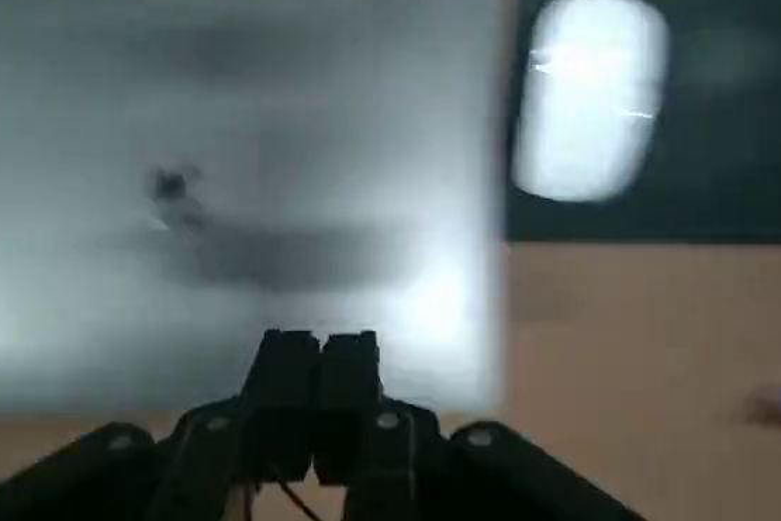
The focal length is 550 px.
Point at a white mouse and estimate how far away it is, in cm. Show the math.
Position in the image: (590, 99)
Edges: (524, 88), (659, 108)
Size in pixels = sqrt((659 - 524)^2 + (108 - 88)^2) = 136 px
Physical size: about 7.8 cm
Distance = focal length * physical size / size in pixels = 550 * 7.8 / 136 = 31.5 cm
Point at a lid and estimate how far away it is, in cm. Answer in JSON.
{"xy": [183, 186], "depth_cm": 26.3}
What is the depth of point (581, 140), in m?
0.303
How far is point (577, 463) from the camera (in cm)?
38.5
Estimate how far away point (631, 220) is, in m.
0.325
